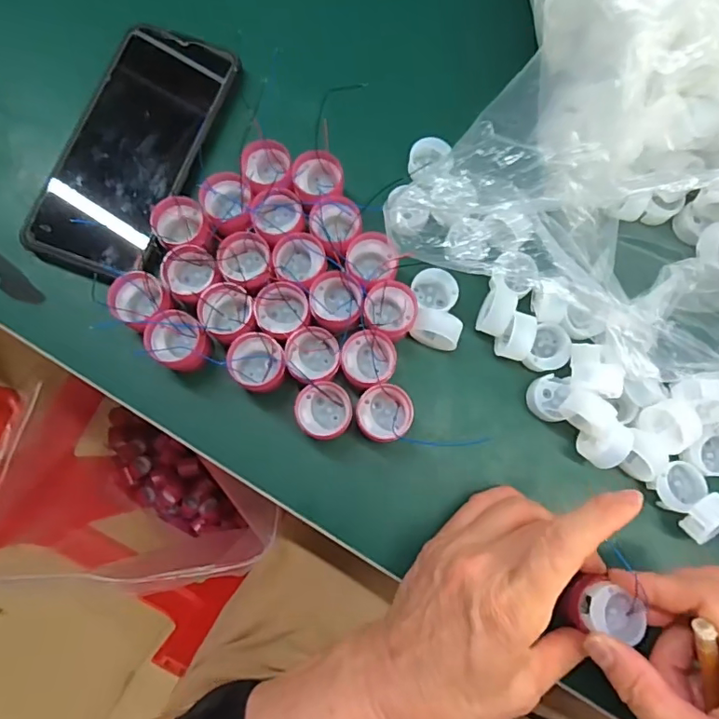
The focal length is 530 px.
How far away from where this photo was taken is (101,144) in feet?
1.073

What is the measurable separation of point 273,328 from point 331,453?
0.078 meters

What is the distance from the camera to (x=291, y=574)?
1.397 feet

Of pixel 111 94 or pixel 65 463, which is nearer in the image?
pixel 111 94

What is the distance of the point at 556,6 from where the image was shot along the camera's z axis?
27.2 cm

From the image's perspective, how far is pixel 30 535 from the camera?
0.552m

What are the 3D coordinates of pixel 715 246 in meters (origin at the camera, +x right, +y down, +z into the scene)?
(0.204, -0.065, 0.301)

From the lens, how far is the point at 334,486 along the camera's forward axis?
0.301 m

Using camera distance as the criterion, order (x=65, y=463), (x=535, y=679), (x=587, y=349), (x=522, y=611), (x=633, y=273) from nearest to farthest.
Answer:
(x=522, y=611) → (x=535, y=679) → (x=587, y=349) → (x=633, y=273) → (x=65, y=463)

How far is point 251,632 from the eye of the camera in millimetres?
409

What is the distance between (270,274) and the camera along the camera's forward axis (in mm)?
292

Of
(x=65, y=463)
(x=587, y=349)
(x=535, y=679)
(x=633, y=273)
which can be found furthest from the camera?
(x=65, y=463)

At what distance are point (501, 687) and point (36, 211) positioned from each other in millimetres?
354

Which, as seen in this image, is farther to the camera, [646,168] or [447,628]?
[646,168]

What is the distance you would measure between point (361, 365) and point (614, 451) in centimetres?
14.1

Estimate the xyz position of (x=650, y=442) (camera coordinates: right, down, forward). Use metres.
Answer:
(0.153, 0.044, 0.277)

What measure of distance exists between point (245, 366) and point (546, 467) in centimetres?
17.9

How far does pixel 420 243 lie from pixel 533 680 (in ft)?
0.716

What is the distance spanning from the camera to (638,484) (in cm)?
29.6

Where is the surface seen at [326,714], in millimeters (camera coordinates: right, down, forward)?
(-14, 155, 230)

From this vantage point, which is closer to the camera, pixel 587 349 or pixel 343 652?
pixel 343 652

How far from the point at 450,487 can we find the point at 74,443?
2.057 feet

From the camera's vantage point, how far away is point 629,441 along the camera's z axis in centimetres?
27.6
